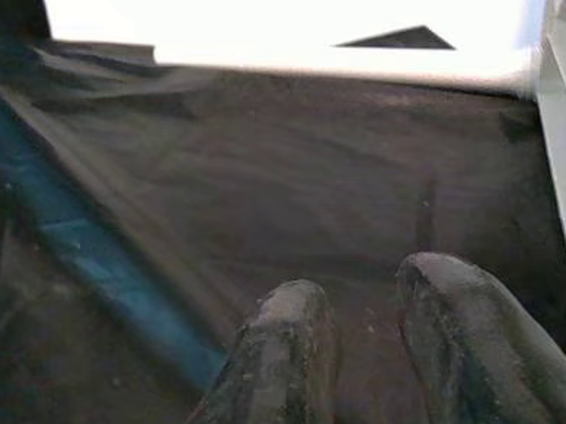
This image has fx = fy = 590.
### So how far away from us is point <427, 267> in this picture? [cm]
8.5

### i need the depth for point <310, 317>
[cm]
7.9

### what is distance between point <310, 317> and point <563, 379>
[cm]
3.2

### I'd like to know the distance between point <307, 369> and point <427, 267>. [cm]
2.6

